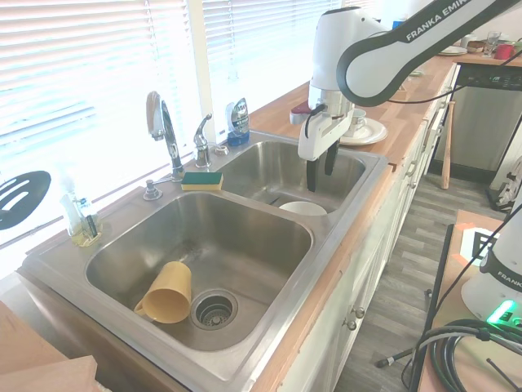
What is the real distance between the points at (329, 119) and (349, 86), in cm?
13.6
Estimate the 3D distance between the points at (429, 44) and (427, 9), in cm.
4.4
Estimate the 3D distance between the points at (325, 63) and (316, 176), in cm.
22.9
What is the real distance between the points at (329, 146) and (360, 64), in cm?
28.4
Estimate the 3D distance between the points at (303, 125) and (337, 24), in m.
0.177
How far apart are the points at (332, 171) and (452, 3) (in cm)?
41.5
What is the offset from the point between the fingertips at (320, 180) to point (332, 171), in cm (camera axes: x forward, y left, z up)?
1.8, -3.1, 2.2
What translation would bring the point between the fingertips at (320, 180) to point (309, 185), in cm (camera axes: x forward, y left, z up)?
-3.5, 3.2, -1.5
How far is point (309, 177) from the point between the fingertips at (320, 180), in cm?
6.1
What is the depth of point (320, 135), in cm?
62.2
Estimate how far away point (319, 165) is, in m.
0.689
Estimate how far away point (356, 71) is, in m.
0.485
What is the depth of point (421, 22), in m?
0.435
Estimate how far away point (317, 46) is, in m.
0.584
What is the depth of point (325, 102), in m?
0.619
